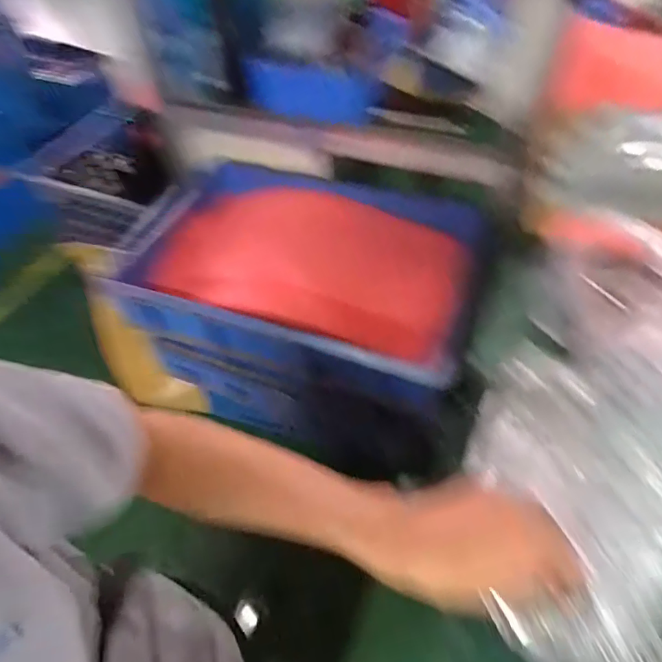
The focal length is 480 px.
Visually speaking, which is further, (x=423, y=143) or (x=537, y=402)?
(x=423, y=143)

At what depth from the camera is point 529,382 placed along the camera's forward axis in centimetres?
47.5

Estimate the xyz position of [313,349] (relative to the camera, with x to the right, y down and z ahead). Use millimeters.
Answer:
(-27, 29, 733)

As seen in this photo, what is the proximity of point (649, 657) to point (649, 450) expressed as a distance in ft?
0.554

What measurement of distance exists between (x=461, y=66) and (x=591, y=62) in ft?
0.817

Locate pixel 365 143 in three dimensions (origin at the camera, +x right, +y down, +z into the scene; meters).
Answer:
(0.066, -0.358, 0.907)

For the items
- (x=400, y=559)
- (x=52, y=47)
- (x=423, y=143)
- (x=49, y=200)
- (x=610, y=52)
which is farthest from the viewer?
(x=52, y=47)

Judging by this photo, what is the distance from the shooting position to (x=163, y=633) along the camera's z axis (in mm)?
412

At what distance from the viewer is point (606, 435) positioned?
0.437m

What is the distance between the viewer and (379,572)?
13.37 inches

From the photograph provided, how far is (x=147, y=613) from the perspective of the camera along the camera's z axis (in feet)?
1.353

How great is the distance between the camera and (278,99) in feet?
3.770

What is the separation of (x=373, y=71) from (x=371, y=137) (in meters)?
0.144

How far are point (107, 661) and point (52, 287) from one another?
63.89 inches

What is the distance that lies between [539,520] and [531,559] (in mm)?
27

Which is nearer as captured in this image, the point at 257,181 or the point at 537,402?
the point at 537,402

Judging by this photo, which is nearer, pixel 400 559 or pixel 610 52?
pixel 400 559

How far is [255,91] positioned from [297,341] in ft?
2.301

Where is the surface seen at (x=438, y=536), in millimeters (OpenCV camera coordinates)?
(78, 148, 344)

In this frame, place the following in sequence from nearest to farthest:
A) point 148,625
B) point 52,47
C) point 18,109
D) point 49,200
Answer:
point 148,625, point 49,200, point 18,109, point 52,47

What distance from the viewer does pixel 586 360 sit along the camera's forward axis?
1.711 feet

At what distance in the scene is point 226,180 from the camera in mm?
1045

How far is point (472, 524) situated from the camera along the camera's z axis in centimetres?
34.3
